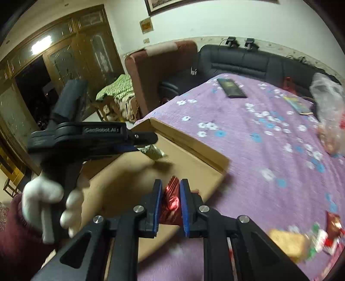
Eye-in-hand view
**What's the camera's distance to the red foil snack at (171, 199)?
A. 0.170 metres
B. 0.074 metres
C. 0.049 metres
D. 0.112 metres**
D

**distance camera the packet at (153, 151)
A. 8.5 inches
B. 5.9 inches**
A

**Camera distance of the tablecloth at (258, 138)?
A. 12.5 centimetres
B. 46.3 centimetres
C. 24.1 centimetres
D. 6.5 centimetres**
C

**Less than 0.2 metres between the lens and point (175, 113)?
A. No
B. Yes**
A

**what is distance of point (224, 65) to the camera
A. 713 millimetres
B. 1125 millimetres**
B

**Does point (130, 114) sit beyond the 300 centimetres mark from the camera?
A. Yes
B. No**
B

